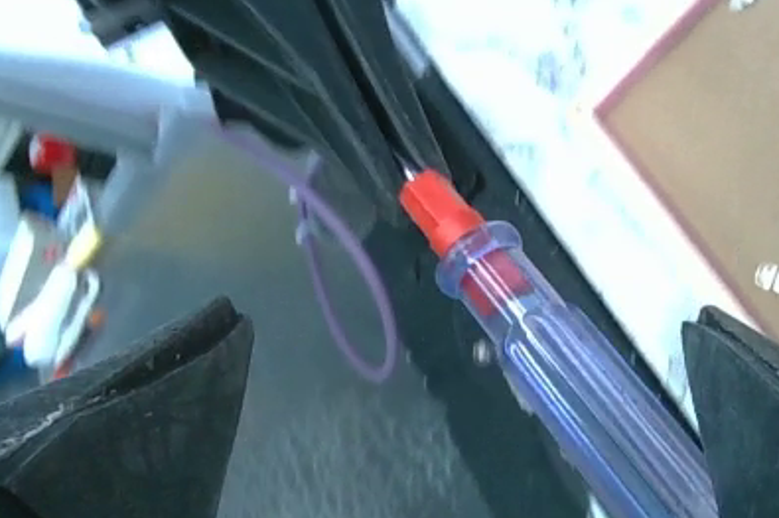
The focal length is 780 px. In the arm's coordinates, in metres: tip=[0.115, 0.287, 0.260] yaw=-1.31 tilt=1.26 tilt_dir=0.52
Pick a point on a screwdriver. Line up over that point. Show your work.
Screwdriver: pixel (637, 461)
Spot straight below the gripper: (469, 328)
Gap right in the picture ≈ 0.032 m
Gap up in the picture ≈ -0.025 m
Picture right, in the arm's axes = (cos(yaw), sin(yaw)) = (cos(-1.31), sin(-1.31)) = (0.258, -0.966)
Picture up, in the arm's axes = (-sin(yaw), cos(yaw)) = (0.966, 0.258)
Move = gap right × picture right + gap up × picture up = 0.032 × (0.258, -0.966) + (-0.025) × (0.966, 0.258) = (-0.016, -0.037) m
New position = tip + move = (0.115, 0.287) + (-0.016, -0.037) = (0.099, 0.250) m
Distance to move = √((-0.016)² + (-0.037)²) = 0.040 m
Lined up to begin with (within 0.02 m)? 0.040 ≥ 0.02, so no
